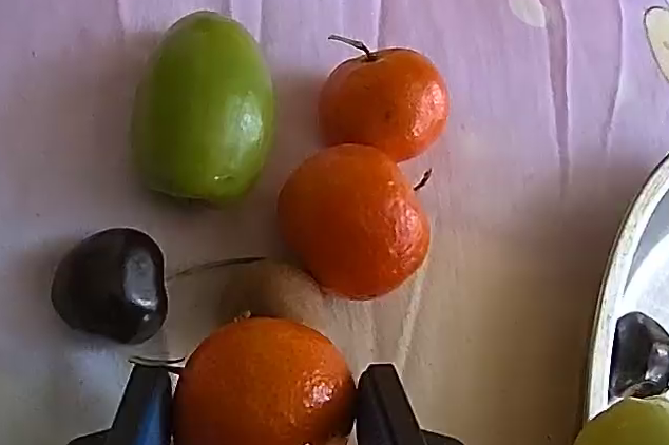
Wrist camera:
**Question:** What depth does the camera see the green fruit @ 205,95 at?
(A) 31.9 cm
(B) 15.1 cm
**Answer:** B

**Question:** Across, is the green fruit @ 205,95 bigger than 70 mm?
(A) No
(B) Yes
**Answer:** A

